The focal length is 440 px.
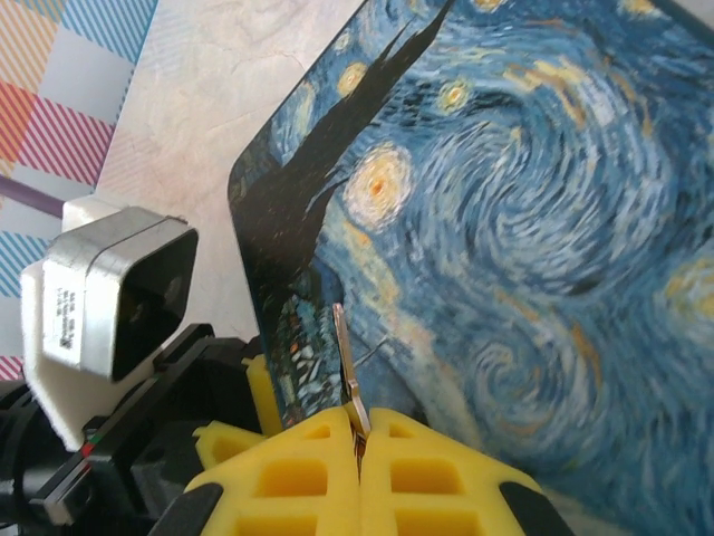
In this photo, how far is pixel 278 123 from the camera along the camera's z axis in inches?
6.15

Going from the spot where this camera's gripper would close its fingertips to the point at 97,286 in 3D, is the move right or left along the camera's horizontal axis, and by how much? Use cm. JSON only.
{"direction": "left", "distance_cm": 6.7}

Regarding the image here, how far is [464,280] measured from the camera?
0.095m

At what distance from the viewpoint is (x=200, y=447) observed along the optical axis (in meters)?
0.132

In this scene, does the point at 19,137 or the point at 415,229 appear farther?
the point at 19,137

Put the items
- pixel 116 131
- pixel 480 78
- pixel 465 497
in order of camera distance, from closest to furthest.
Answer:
pixel 465 497 < pixel 480 78 < pixel 116 131

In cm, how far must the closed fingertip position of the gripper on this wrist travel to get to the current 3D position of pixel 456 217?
5.2

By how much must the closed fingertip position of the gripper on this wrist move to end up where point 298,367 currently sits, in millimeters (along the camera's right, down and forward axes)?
(-17, -6, 38)

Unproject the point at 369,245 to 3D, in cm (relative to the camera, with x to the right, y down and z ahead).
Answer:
(0.5, -0.6, 11.6)

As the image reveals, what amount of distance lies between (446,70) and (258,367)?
0.373 feet

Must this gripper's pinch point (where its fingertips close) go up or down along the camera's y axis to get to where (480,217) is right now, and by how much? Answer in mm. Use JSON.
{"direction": "up", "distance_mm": 46}

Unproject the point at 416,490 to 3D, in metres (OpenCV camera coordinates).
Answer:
(0.011, 0.037, 0.073)

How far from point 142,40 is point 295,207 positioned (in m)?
0.584

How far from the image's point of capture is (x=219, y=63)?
0.373 meters

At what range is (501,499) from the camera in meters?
0.059

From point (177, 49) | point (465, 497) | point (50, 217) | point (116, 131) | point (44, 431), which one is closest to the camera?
point (465, 497)

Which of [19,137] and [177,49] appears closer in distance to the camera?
[177,49]

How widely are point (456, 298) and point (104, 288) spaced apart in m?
0.088

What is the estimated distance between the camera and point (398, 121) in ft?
0.380

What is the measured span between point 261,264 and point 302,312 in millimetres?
28

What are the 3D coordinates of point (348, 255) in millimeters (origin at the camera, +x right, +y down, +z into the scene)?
(-1, -4, 121)

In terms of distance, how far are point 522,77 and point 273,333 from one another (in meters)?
0.098

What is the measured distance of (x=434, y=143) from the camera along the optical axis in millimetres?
107

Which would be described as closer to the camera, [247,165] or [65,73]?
[247,165]

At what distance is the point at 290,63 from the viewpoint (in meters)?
0.298

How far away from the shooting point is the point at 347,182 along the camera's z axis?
0.126m

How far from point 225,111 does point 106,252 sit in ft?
0.870
